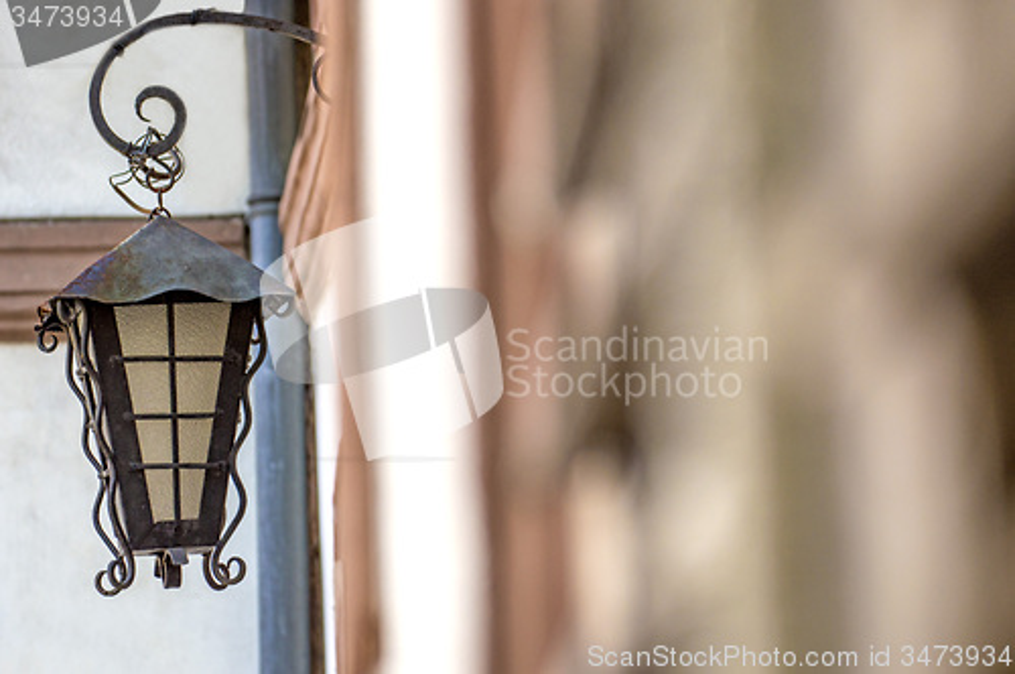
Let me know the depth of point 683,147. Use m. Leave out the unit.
1.781
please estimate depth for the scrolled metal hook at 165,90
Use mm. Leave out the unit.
3125
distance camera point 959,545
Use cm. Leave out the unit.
162.1
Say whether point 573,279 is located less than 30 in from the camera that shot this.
No.
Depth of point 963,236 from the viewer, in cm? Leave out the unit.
162.1
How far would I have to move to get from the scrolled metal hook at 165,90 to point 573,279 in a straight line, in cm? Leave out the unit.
130.6
